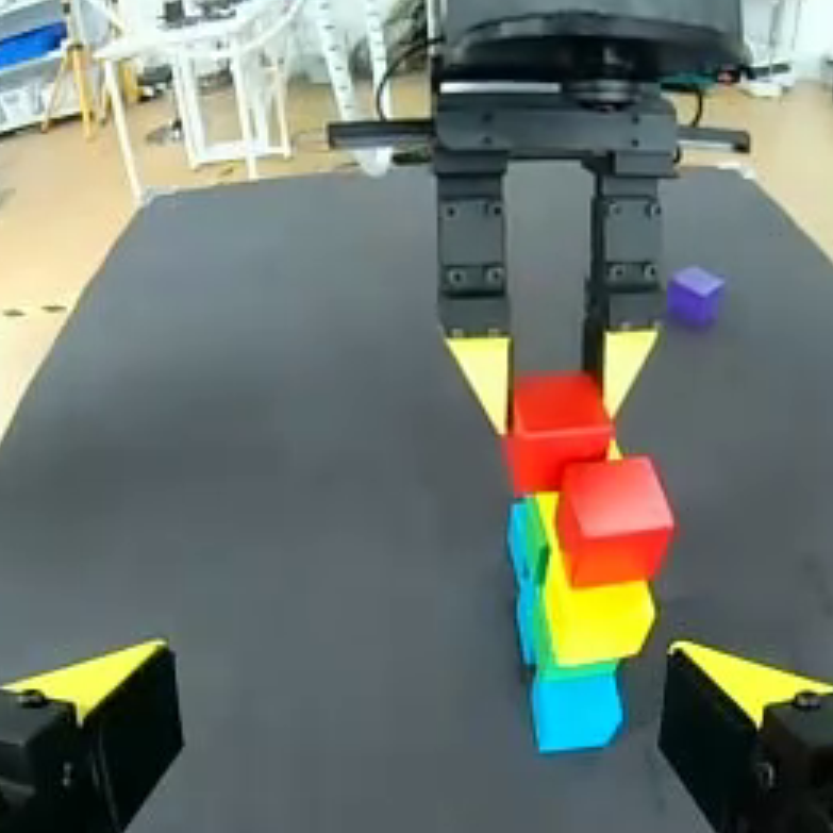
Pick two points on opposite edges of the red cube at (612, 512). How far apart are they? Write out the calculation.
Physical size ≈ 4.0 cm
Endpoints: (605, 460), (622, 583)
Size in pixels = √((622 - 605)² + (583 - 460)²) = 124 px
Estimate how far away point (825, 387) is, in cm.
41.8
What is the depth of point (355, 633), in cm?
29.9
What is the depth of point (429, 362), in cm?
44.5
